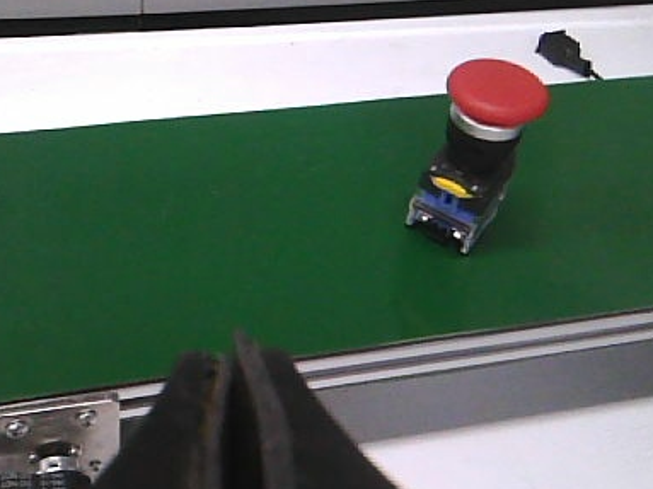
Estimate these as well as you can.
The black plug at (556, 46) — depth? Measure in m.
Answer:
Maybe 0.602 m.
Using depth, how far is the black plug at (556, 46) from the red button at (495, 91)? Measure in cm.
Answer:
31.6 cm
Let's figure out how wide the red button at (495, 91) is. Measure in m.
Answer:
Roughly 0.037 m.
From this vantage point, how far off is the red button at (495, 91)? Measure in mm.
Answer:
I'd estimate 324 mm.
